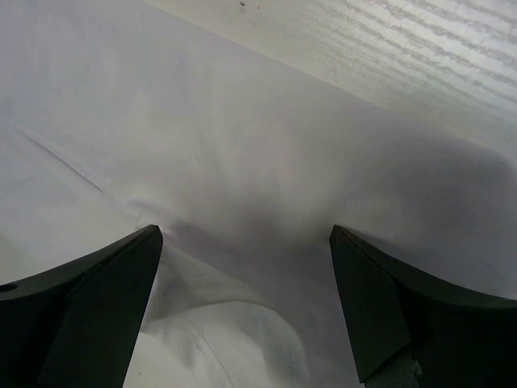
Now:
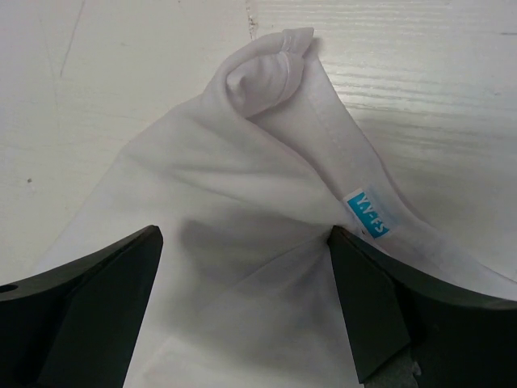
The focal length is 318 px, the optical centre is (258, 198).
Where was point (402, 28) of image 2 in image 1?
out of view
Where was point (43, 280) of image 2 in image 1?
on the gripper
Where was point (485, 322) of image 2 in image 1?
on the gripper
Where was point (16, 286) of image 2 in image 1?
on the gripper
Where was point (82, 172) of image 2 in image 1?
out of view
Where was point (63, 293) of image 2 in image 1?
on the gripper
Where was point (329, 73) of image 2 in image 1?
out of view
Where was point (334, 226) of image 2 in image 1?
on the gripper
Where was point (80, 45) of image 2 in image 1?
out of view
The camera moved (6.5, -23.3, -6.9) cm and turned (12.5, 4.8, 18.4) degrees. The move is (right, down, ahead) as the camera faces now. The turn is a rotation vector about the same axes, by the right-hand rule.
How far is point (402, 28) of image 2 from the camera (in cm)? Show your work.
In image 1: out of view, so can't triangulate
Depth ≈ 12.5 cm
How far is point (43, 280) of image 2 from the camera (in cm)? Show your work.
In image 1: it moves with the camera, so can't triangulate
Depth ≈ 8.3 cm
